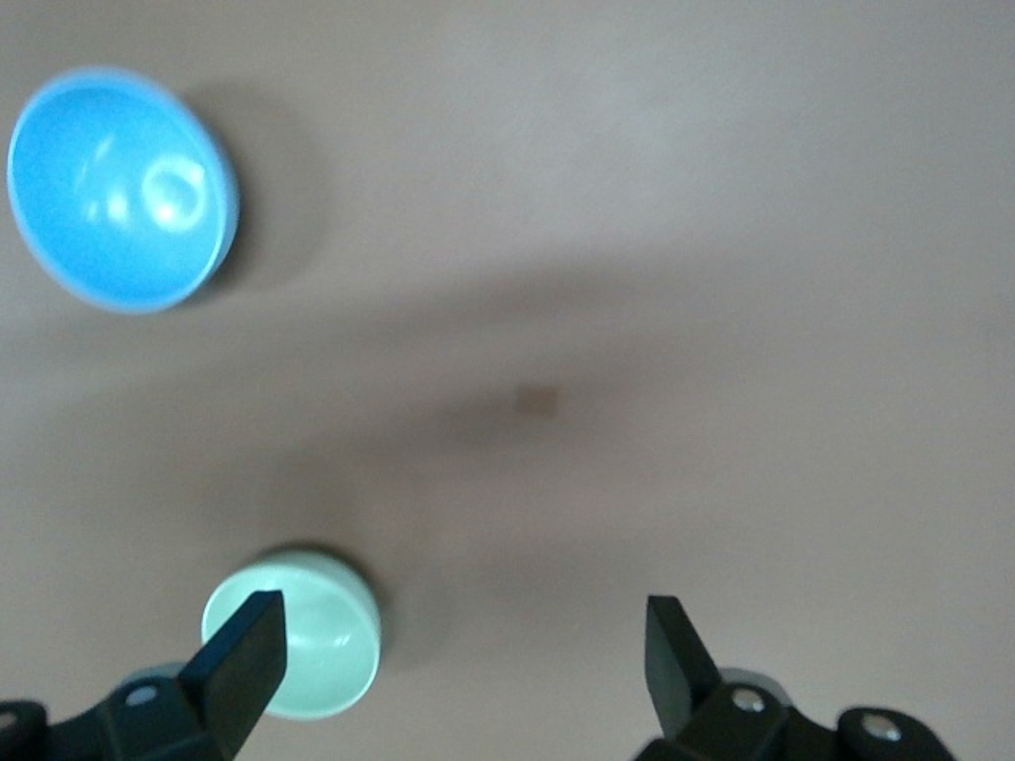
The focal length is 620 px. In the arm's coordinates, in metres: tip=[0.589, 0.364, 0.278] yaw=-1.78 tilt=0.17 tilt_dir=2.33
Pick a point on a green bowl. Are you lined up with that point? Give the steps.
Green bowl: at (333, 619)
Where the gripper would land: (529, 367)
Gap right in the image ≈ -0.153 m
Gap up in the image ≈ -0.197 m
Image right, in the arm's axes = (cos(yaw), sin(yaw)) = (cos(-1.78), sin(-1.78)) = (-0.208, -0.978)
Image up, in the arm's axes = (-sin(yaw), cos(yaw)) = (0.978, -0.208)
Move = gap right · image right + gap up · image up = -0.153 · (-0.208, -0.978) + (-0.197) · (0.978, -0.208) = (-0.161, 0.191) m
New position = tip + move = (0.589, 0.364) + (-0.161, 0.191) = (0.428, 0.555) m
Distance to move = √((-0.161)² + 0.191²) = 0.250 m
Lined up (within 0.02 m)? 0.250 ≥ 0.02, so no
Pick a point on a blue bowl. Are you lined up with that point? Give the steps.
Blue bowl: at (121, 186)
Where the gripper would land: (529, 367)
Gap right in the image ≈ -0.265 m
Gap up in the image ≈ 0.128 m
Image right, in the arm's axes = (cos(yaw), sin(yaw)) = (cos(-1.78), sin(-1.78)) = (-0.208, -0.978)
Image up, in the arm's axes = (-sin(yaw), cos(yaw)) = (0.978, -0.208)
Move = gap right · image right + gap up · image up = -0.265 · (-0.208, -0.978) + 0.128 · (0.978, -0.208) = (0.180, 0.233) m
New position = tip + move = (0.589, 0.364) + (0.180, 0.233) = (0.769, 0.597) m
Distance to move = √(0.180² + 0.233²) = 0.294 m
Lined up (within 0.02 m)? 0.294 ≥ 0.02, so no
